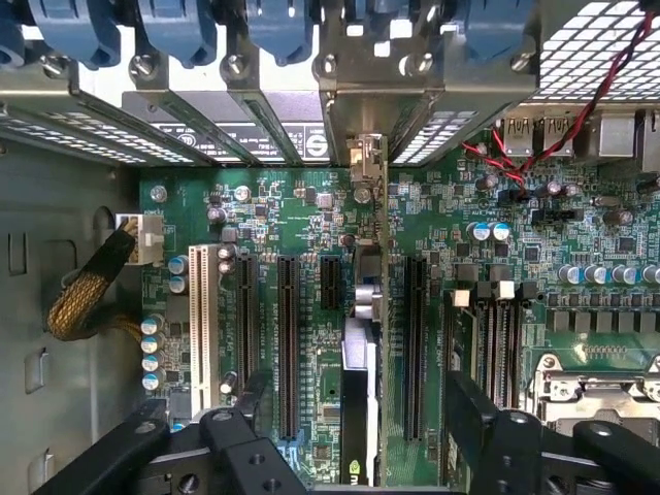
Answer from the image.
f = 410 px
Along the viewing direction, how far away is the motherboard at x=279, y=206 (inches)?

7.7

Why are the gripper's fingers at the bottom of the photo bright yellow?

The gripper's fingers are not yellow; they are black.

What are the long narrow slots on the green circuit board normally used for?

They are used for plugging in expansion cards or memory modules.

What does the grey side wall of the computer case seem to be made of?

It seems to be made of metal.

